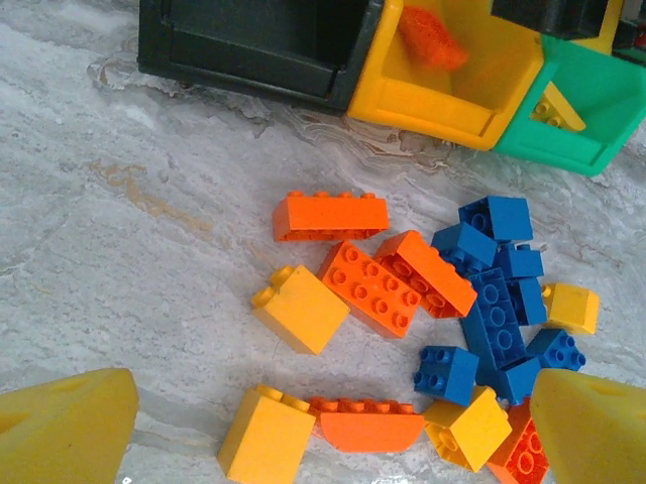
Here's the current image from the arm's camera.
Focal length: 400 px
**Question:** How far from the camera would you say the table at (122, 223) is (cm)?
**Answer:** Around 21.2 centimetres

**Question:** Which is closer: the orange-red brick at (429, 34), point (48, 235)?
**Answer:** Point (48, 235)

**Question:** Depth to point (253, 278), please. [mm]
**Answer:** Around 233 millimetres

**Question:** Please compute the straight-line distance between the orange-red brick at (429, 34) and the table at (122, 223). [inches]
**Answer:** Around 10.5 inches

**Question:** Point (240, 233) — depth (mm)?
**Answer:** Around 236 millimetres

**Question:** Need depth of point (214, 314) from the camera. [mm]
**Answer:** Around 220 millimetres

